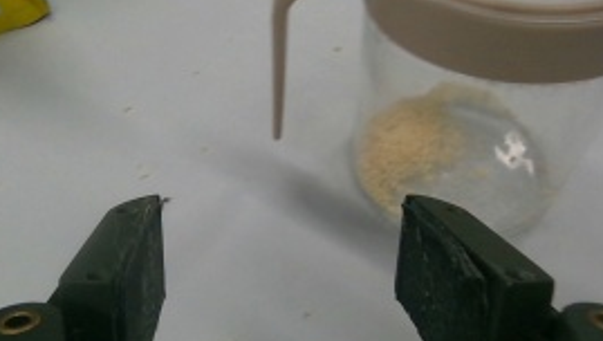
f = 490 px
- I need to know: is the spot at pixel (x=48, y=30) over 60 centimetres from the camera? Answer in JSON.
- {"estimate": false}
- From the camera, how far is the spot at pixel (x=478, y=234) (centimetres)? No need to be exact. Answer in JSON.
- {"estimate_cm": 9}
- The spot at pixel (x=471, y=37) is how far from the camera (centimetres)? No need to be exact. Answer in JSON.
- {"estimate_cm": 12}
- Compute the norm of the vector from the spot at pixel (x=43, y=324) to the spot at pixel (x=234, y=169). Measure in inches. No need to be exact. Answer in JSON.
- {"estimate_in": 5}
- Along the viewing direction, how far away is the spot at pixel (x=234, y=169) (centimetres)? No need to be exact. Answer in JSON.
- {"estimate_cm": 20}
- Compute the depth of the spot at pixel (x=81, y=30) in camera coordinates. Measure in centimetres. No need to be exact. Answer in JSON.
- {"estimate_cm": 27}
